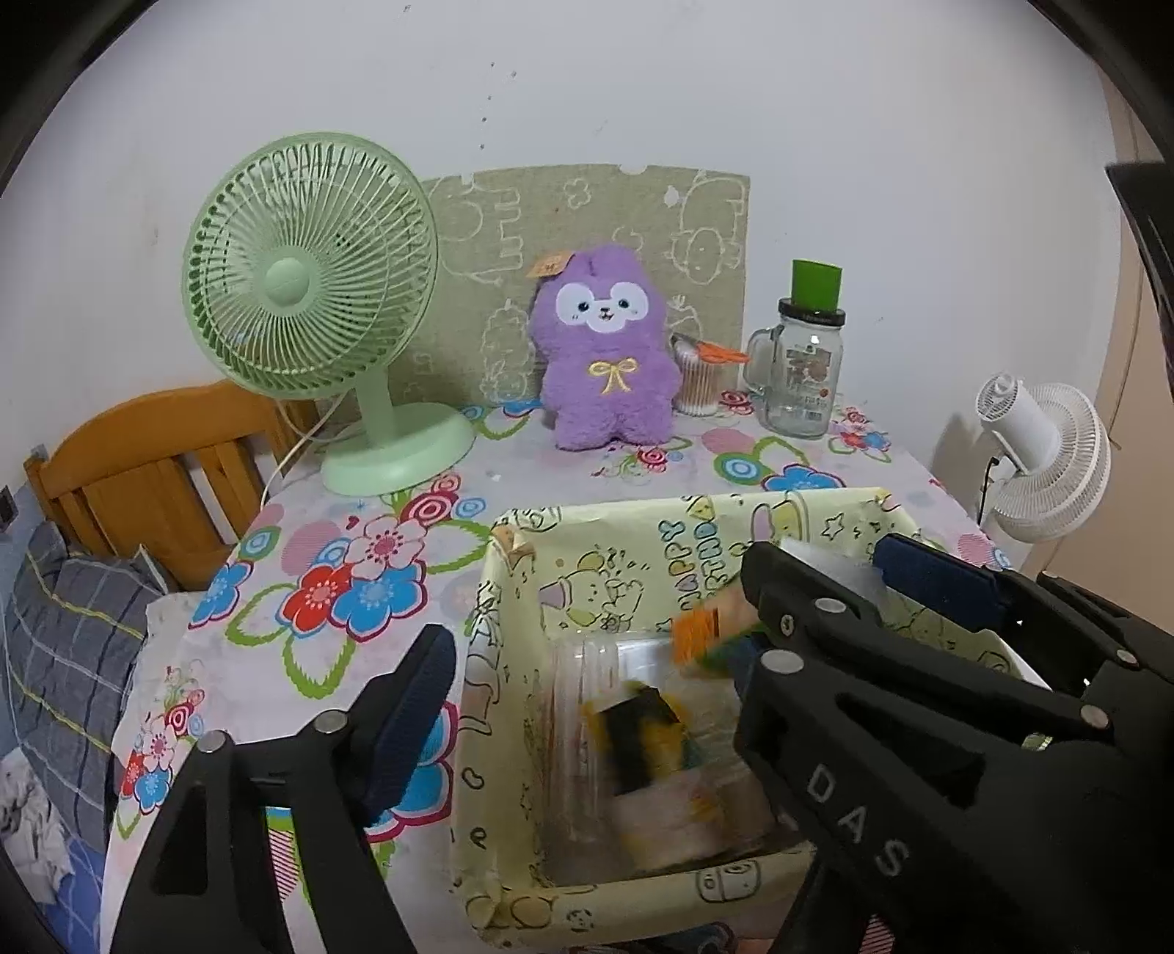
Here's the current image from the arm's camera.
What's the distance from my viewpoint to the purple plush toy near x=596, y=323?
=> 0.401 m from the camera.
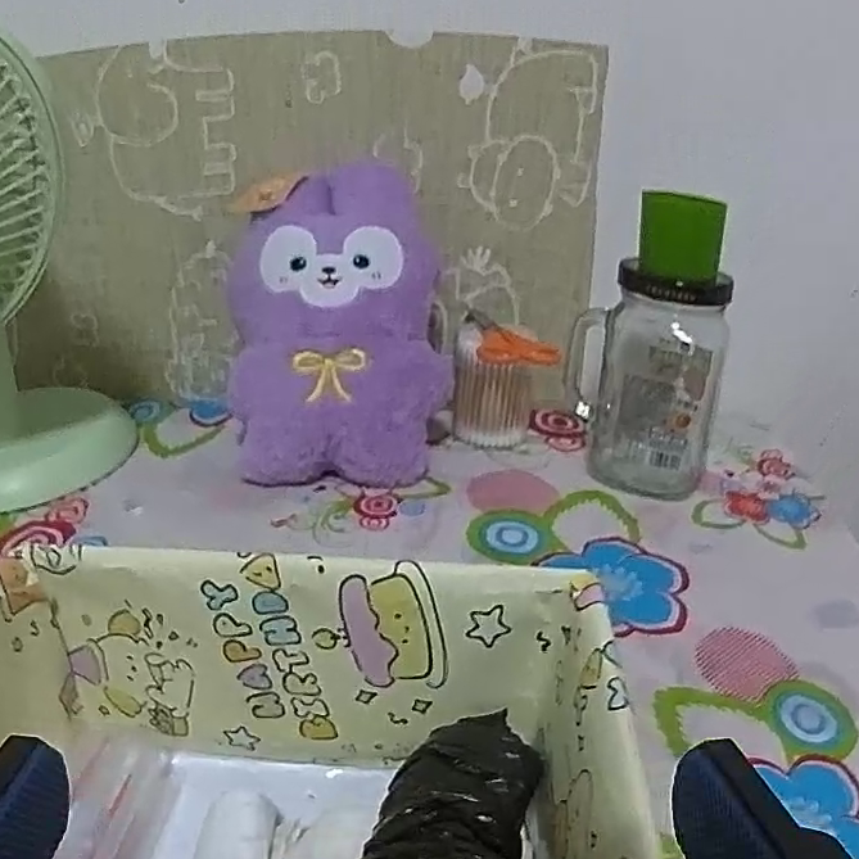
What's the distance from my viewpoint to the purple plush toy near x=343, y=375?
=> 0.467 m from the camera.
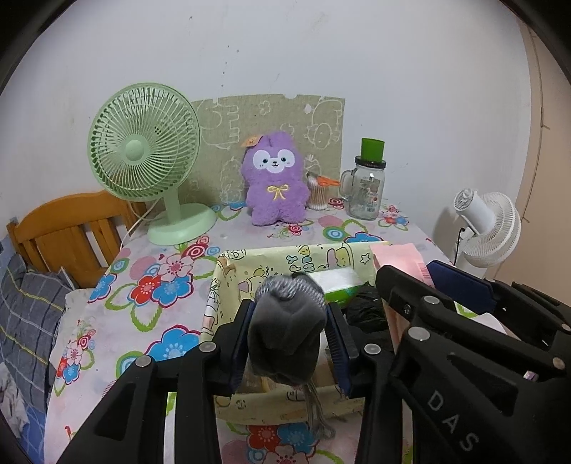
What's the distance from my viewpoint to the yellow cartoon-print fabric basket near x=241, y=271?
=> 0.233 m from the camera.
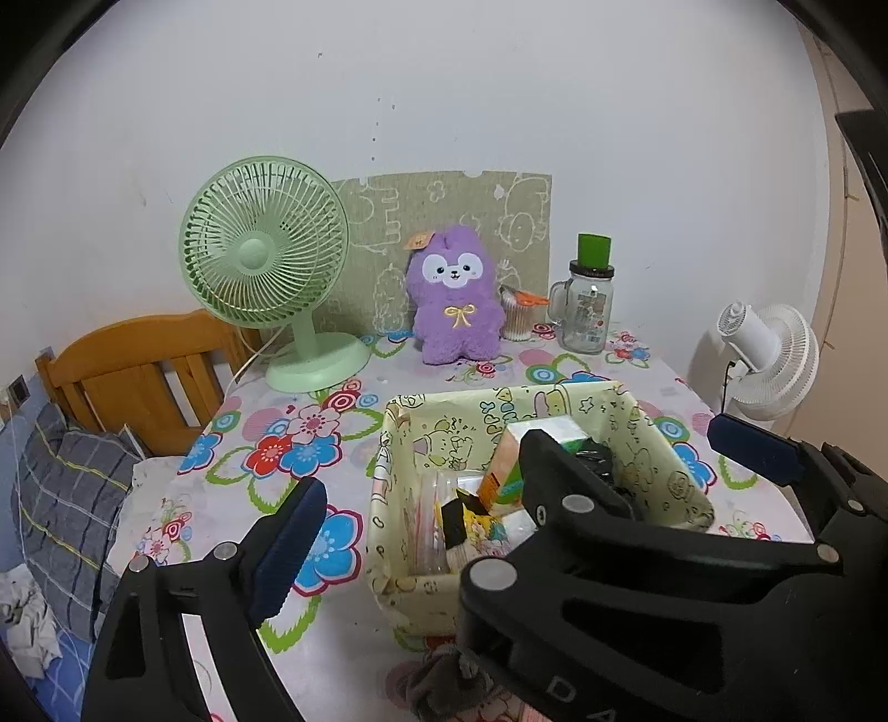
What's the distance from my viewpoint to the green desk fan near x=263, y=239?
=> 0.307 m from the camera.
